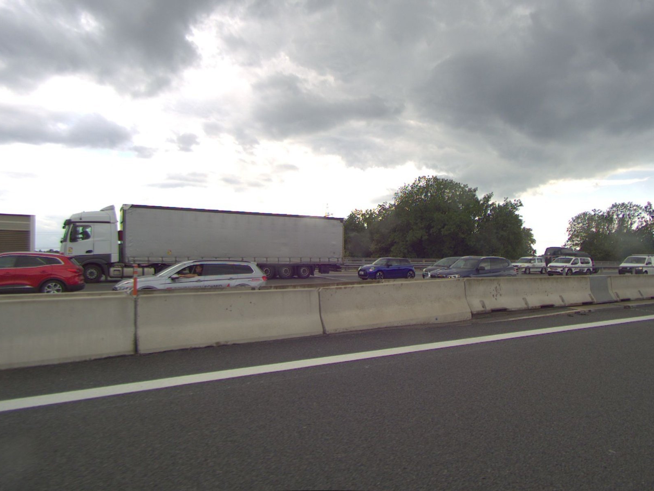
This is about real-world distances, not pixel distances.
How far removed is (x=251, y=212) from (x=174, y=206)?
14.6ft

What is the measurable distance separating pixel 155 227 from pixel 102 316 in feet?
57.3

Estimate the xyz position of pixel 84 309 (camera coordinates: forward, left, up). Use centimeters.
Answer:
(554, 335, -85)

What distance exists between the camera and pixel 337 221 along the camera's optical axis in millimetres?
27690

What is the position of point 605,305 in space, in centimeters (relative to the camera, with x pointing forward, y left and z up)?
(1148, -792, -164)

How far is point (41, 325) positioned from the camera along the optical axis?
17.2 feet

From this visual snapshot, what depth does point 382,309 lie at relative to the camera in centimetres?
823

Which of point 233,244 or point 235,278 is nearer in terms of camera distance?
point 235,278

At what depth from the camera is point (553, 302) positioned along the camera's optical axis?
36.4 feet

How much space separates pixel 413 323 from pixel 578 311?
5.22 m

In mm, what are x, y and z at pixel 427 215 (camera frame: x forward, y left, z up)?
(78917, -19672, 5616)

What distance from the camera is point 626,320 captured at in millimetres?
9004

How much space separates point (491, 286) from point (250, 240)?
16917mm

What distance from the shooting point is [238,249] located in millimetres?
24149

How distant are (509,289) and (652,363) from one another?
4909mm

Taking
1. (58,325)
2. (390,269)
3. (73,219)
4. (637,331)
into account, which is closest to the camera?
(58,325)

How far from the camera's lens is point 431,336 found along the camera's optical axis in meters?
7.09

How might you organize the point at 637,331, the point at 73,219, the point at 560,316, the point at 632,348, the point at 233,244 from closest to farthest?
1. the point at 632,348
2. the point at 637,331
3. the point at 560,316
4. the point at 73,219
5. the point at 233,244

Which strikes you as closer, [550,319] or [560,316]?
[550,319]

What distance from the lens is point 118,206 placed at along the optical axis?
21.1 meters

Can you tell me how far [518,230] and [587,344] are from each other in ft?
237

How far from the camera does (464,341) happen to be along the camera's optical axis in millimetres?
6805

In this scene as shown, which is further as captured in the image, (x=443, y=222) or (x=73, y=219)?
(x=443, y=222)
